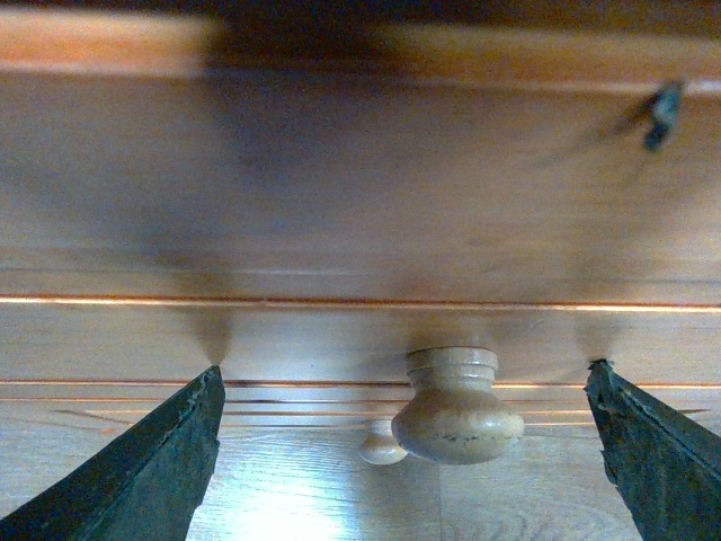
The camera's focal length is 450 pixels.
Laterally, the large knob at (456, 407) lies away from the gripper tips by 1.0 cm to the right.
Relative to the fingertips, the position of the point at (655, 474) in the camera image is lower.
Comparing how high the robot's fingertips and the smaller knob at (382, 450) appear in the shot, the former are higher.
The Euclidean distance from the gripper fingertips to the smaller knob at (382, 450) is 13.6 cm.
